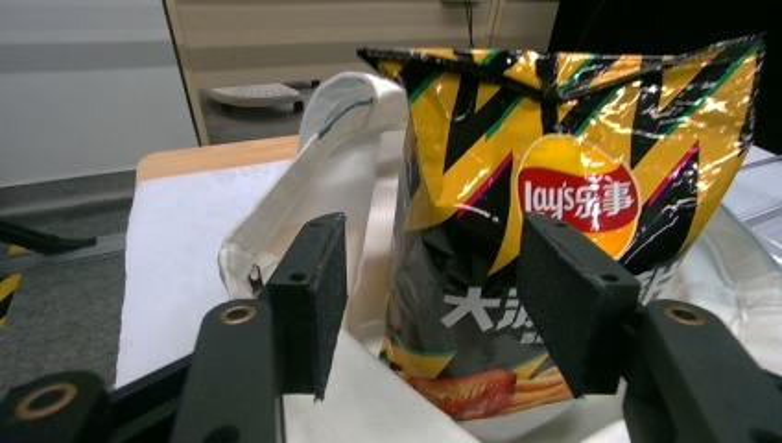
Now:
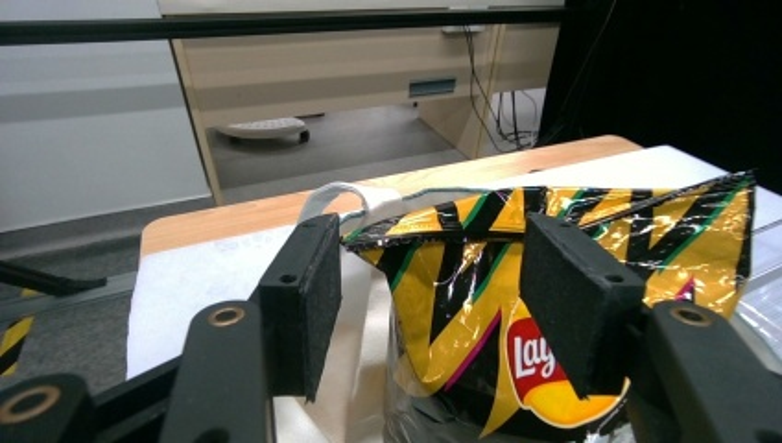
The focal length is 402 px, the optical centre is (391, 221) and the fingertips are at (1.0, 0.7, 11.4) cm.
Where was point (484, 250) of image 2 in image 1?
[497, 95]
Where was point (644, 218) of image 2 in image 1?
[651, 85]
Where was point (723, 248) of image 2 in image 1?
[729, 112]
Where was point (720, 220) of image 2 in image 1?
[727, 85]
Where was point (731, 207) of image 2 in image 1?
[738, 73]
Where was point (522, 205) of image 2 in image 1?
[533, 66]
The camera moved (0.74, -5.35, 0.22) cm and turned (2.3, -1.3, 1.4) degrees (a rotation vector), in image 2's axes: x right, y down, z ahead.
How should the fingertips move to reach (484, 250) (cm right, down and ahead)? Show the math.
In image 1: (497, 95)
Lens distortion: small
Without the rotation = (497, 95) rotated by (-2.3, 1.3, -1.4) degrees = (503, 109)
Disparity in y = 109 - 250 = -141 px
Pixels from centre = 109 - 221 = -112 px
Depth = (focal length · move down - pixels from centre · move ahead) / disparity = (402 · (-5.35) - (-112) · 0.22) / (-141) = (-2150.7 - (-24.64)) / (-141) = -2126.06 / (-141) = 15.1 cm
Right of the camera = (x - centre x) · depth / focal length = (484 - 391) · 15.1 / 402 = 3.5 cm
Down from the camera = (y - centre y) · depth / focal length = (250 - 221) · 15.1 / 402 = 1.1 cm
From the fingertips = (right, down, depth) - fingertips = (3.5, 1.1, 15.1) - (1.0, 0.7, 11.4) = (2.5, 0.4, 3.7) cm
Would the fingertips close on that exact spot? no
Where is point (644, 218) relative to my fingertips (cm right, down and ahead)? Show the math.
In image 1: (651, 85)
Lens distortion: small
Without the rotation = (651, 85) rotated by (-2.3, 1.3, -1.4) degrees = (657, 94)
Disparity in y = 94 - 218 = -124 px
Pixels from centre = 94 - 221 = -127 px
Depth = (focal length · move down - pixels from centre · move ahead) / disparity = (402 · (-5.35) - (-127) · 0.22) / (-124) = (-2150.7 - (-27.94)) / (-124) = -2122.76 / (-124) = 17.1 cm
Right of the camera = (x - centre x) · depth / focal length = (644 - 391) · 17.1 / 402 = 10.8 cm
Down from the camera = (y - centre y) · depth / focal length = (218 - 221) · 17.1 / 402 = -0.1 cm
From the fingertips = (right, down, depth) - fingertips = (10.8, -0.1, 17.1) - (1.0, 0.7, 11.4) = (9.8, -0.8, 5.7) cm
Would the fingertips close on that exact spot? no
